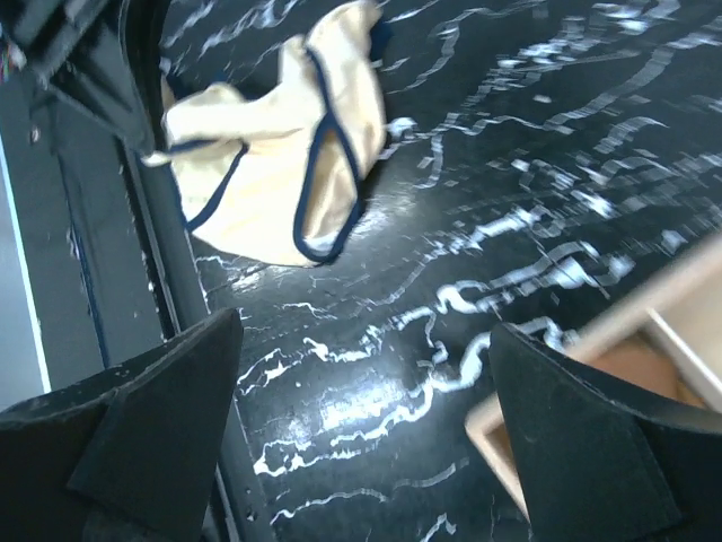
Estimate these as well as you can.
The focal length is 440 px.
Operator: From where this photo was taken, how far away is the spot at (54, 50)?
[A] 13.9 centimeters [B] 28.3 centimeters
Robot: [B] 28.3 centimeters
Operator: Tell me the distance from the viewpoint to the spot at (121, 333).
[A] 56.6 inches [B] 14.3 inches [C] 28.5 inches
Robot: [B] 14.3 inches
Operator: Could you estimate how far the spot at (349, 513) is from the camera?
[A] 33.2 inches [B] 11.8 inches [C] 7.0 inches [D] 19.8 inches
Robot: [B] 11.8 inches
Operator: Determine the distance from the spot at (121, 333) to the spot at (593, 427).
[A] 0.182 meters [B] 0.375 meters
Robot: [B] 0.375 meters
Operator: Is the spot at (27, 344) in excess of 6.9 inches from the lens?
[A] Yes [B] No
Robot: [A] Yes
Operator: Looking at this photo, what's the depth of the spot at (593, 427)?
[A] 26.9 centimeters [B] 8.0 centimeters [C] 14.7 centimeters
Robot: [B] 8.0 centimeters
